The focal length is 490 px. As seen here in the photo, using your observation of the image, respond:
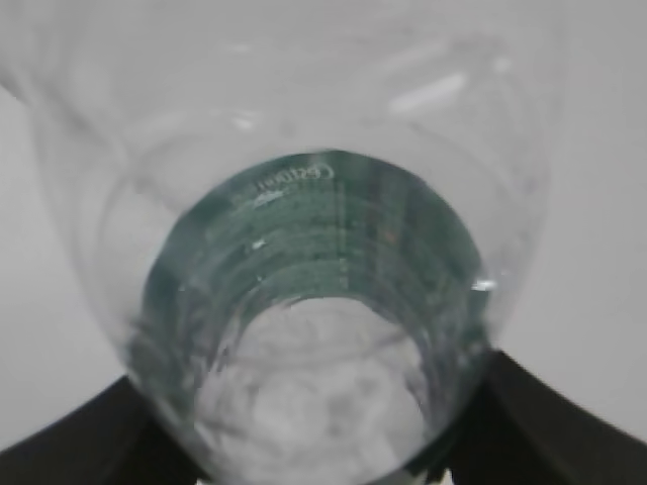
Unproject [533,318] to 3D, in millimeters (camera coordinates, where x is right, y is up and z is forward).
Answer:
(165, -75, 397)

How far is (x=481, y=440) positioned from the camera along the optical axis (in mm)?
86

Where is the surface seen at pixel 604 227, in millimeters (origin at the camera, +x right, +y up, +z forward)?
(201, -3, 362)

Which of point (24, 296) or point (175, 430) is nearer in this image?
point (175, 430)

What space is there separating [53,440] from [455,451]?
7.3cm

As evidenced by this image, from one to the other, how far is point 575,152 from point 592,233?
2.43 inches

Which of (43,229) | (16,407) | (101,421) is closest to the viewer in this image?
(101,421)

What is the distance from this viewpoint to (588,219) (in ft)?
1.20

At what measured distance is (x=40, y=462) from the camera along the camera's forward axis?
6.2 centimetres

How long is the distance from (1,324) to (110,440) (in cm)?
30.3

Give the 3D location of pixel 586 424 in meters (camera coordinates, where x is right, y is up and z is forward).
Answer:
(0.038, -0.029, 0.073)

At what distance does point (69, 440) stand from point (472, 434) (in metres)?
0.07

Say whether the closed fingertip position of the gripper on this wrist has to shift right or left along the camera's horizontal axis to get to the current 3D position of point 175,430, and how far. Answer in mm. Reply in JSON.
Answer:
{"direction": "left", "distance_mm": 25}

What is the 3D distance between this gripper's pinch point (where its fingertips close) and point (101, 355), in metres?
0.26

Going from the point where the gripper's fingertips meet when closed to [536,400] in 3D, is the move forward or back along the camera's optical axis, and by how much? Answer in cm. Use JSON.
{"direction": "back", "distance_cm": 4.1}

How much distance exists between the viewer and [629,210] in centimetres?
35.2

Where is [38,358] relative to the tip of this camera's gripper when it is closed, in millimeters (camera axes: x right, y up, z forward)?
(-174, -57, 185)

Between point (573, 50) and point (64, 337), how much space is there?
399mm

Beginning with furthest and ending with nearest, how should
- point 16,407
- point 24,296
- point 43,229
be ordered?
point 43,229 → point 24,296 → point 16,407

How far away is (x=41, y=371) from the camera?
300mm

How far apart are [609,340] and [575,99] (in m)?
0.18

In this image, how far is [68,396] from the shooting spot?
293 mm

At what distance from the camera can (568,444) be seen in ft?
0.22

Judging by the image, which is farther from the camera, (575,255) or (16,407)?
(575,255)

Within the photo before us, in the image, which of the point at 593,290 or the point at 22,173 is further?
the point at 22,173

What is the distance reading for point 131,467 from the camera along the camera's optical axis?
0.07 m

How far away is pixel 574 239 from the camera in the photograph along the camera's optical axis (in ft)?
1.22
